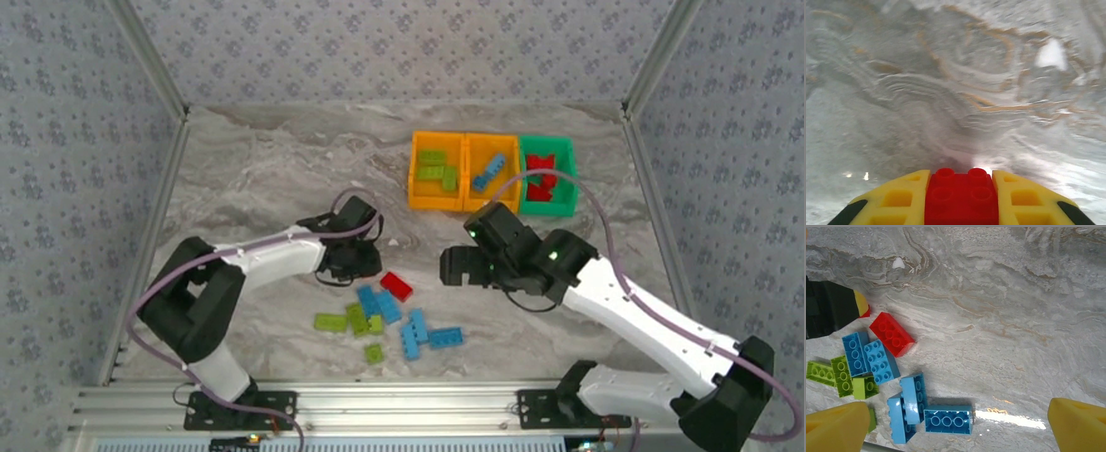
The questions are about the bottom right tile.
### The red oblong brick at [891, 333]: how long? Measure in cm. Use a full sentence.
Based on the photo, the length of the red oblong brick at [891, 333] is estimated at 6.7 cm.

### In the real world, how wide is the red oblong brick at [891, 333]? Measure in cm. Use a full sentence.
A grasp on the red oblong brick at [891, 333] requires a jaw opening of about 3.7 cm.

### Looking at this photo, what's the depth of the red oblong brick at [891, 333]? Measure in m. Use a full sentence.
The camera sees the red oblong brick at [891, 333] at a depth of 0.266 m.

